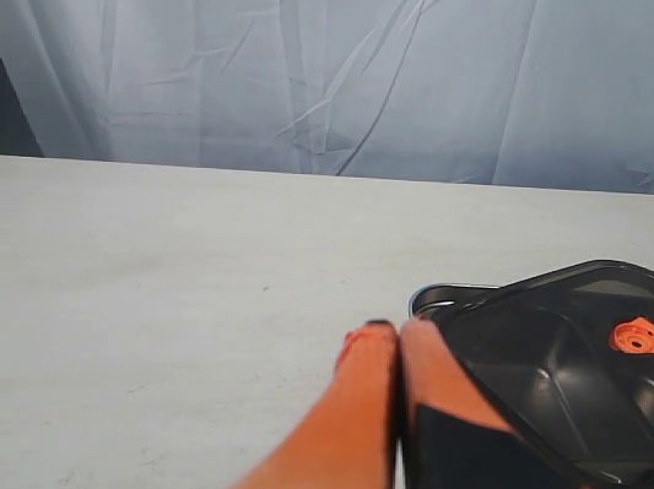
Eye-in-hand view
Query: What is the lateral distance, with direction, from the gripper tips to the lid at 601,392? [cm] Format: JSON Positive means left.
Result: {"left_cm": -13.5}
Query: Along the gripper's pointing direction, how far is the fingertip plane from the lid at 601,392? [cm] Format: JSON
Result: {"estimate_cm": 22.8}
